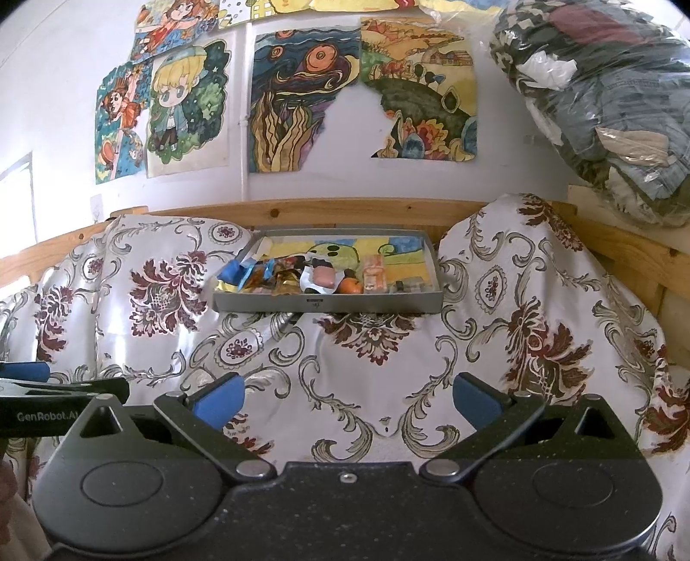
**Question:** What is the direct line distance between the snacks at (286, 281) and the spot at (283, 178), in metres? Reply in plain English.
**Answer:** The distance separating the snacks at (286, 281) and the spot at (283, 178) is roughly 0.334 metres.

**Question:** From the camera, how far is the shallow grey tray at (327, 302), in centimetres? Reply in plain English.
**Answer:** The distance from the camera to the shallow grey tray at (327, 302) is 45.7 centimetres.

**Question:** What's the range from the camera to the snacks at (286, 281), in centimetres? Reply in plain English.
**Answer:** The snacks at (286, 281) is at a depth of 48.6 centimetres.

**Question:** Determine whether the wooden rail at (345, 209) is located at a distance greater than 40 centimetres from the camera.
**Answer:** Yes

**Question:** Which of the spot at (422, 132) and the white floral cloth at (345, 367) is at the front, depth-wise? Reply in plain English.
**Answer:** Of the spot at (422, 132) and the white floral cloth at (345, 367), the camera is closer to the white floral cloth at (345, 367).

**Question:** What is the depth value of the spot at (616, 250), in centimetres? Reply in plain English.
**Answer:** Looking through the camera, the spot at (616, 250) is about 40.8 centimetres away.

